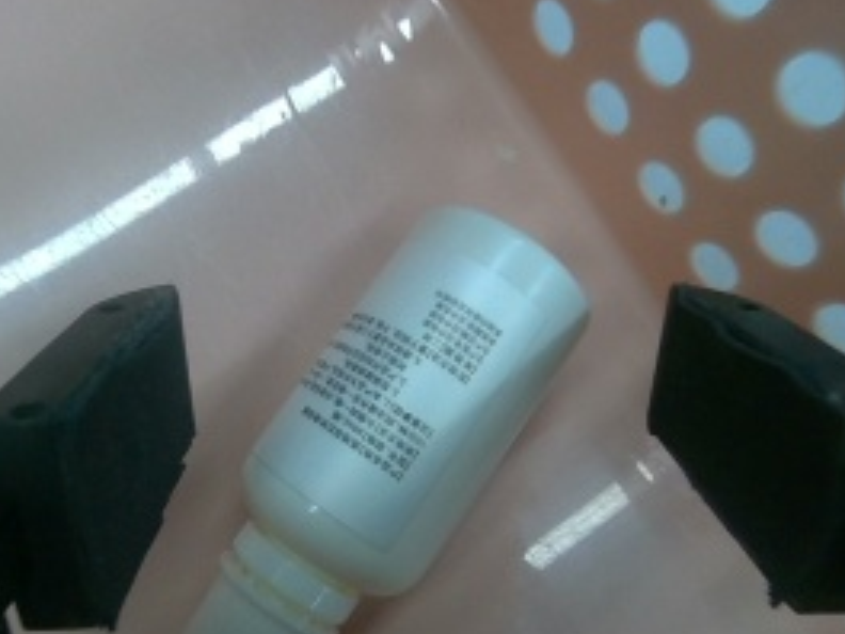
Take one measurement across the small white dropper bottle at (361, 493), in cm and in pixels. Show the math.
Physical size ≈ 3.0 cm
Edges: (266, 427), (439, 548)
Apparent size = √((439 − 266)² + (548 − 427)²) = 211 px
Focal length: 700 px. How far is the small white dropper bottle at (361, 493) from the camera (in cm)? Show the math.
Distance = focal length × physical size / apparent size = 700 × 3.0 / 211 = 10.0 cm
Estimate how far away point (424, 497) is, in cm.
9.4
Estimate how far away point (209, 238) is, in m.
0.121
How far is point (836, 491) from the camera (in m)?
0.069
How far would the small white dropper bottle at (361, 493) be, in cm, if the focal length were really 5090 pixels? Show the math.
Distance = focal length × physical size / apparent size = 5090 × 3.0 / 211 = 72.4 cm
